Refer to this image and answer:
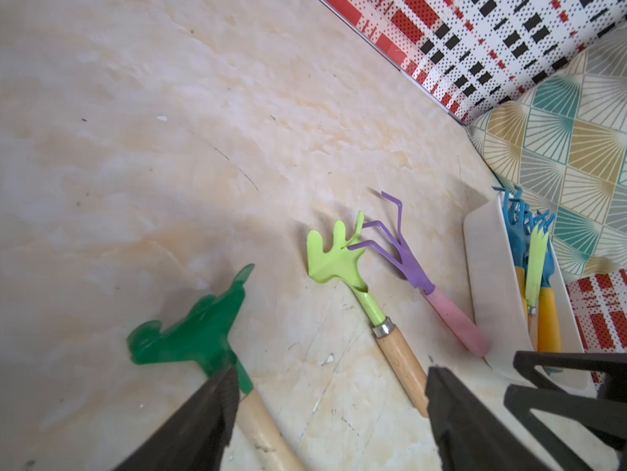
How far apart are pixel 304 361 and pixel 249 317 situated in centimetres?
5.4

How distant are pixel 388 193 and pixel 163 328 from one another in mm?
270

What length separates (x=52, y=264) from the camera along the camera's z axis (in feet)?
0.507

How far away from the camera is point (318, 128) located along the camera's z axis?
1.000 feet

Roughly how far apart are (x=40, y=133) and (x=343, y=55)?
1.167 feet

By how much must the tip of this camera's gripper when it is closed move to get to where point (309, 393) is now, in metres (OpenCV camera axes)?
(-0.009, 0.062, 0.105)

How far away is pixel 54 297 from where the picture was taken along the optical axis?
15.1cm

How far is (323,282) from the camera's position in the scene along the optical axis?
23.9cm

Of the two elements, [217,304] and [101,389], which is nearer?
[101,389]

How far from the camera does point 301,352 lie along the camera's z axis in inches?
8.20

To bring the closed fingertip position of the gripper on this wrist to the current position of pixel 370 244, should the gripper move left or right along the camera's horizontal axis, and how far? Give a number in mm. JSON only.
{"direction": "right", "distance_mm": 53}

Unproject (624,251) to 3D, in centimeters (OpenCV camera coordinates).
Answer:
(58.4, 2.8, 45.4)

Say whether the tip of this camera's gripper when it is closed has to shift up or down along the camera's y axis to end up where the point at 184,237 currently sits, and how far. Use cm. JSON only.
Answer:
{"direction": "up", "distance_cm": 4.8}

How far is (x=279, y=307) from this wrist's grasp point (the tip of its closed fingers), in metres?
0.120

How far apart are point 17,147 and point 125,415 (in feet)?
0.508

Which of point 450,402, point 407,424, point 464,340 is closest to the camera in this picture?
point 450,402

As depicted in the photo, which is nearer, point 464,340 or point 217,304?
point 217,304

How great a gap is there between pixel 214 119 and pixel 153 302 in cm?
15.0

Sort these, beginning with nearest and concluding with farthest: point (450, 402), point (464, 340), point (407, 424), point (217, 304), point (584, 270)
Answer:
point (450, 402)
point (217, 304)
point (407, 424)
point (464, 340)
point (584, 270)

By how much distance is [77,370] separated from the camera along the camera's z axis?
0.146 meters

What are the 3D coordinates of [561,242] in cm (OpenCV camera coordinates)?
(51.8, 1.3, 51.5)

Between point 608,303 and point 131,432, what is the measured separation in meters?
0.849

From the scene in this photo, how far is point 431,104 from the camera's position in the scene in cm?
50.0

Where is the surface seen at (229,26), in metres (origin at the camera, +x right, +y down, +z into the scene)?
(-0.087, -0.208, 0.284)

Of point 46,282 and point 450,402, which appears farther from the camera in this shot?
point 46,282

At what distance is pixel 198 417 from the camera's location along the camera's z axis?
0.075 metres

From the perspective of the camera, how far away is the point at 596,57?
408 mm
